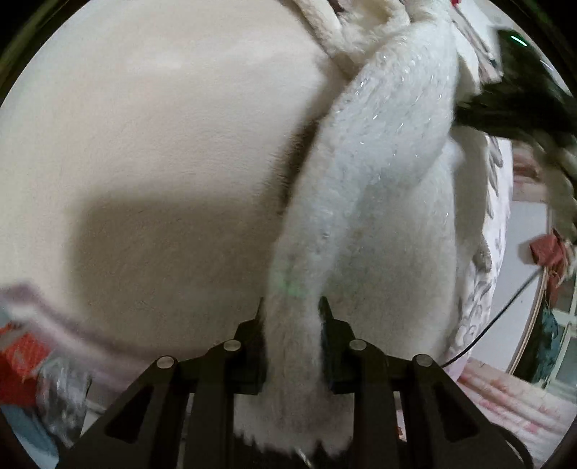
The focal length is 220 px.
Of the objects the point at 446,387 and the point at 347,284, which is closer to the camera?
the point at 446,387

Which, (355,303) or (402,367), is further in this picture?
(355,303)

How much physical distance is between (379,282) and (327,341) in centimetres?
7.1

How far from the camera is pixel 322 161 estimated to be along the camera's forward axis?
0.322 feet

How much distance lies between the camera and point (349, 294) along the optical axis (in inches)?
4.79

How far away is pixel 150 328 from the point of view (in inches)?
3.43

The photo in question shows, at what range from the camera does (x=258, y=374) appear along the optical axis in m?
0.065

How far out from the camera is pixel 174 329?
0.093 metres

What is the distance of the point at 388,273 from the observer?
136mm

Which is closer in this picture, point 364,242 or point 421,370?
point 421,370

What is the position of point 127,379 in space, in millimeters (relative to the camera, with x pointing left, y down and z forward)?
(90, 77, 81)

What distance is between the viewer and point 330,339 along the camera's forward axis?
7.9 cm

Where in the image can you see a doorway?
(526, 353)

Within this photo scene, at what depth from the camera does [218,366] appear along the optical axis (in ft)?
0.199

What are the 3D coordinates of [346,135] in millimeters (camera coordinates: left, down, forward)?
(-29, -54, 99)

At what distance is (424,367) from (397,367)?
10 mm

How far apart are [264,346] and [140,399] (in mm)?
51

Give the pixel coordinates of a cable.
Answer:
(504, 310)
